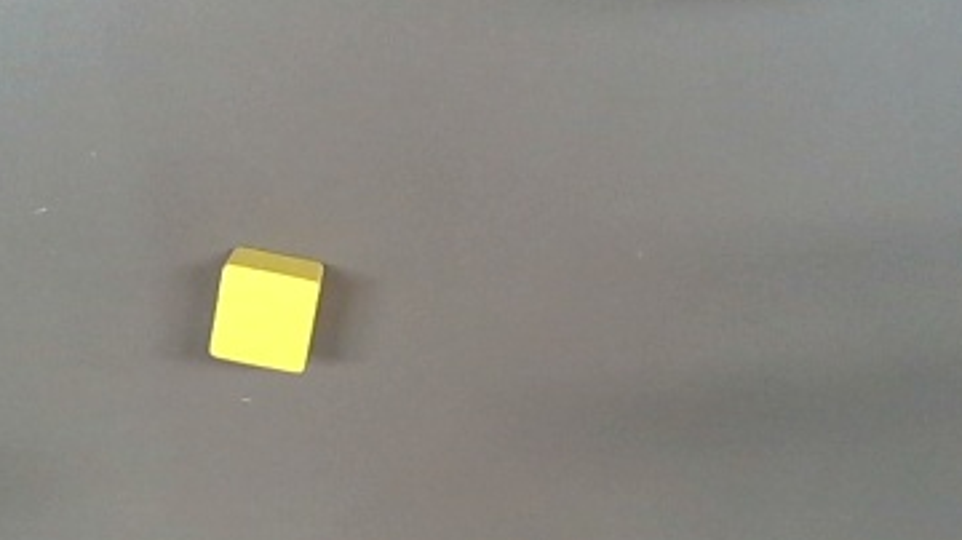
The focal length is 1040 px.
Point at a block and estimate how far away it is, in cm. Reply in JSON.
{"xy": [265, 311], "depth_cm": 52.3}
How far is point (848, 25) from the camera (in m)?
0.534
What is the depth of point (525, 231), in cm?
55.9
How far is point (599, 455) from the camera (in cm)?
58.9
